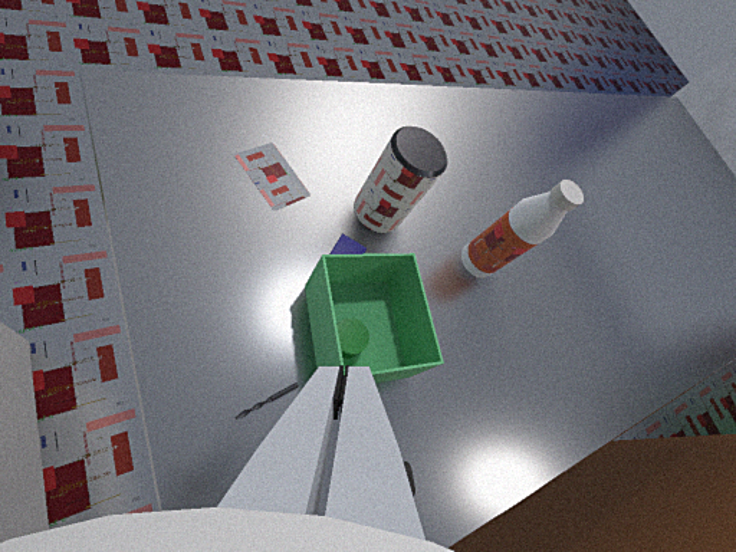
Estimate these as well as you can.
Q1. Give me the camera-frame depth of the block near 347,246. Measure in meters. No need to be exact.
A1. Approximately 0.44 meters.

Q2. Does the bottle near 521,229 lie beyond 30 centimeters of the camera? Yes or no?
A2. Yes.

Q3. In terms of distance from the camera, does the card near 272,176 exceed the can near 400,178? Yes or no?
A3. Yes.

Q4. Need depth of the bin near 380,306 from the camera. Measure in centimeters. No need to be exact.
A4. Approximately 45 centimeters.

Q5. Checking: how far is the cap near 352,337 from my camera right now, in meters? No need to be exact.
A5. Estimated at 0.40 meters.

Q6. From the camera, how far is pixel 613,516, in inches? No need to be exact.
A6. Estimated at 36 inches.

